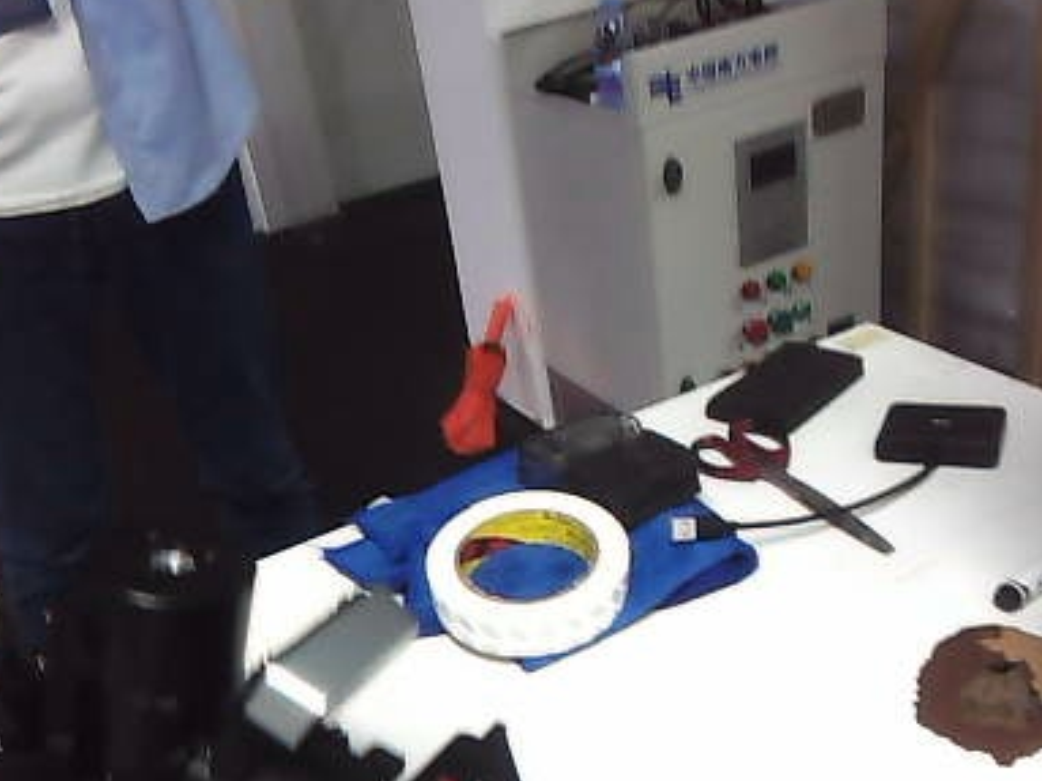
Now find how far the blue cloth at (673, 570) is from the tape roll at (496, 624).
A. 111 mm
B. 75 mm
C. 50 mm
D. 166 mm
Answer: A
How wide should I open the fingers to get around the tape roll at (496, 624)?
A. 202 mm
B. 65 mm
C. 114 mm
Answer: C
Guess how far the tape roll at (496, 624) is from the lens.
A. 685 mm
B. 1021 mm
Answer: A
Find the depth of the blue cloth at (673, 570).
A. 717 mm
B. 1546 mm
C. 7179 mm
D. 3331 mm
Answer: A
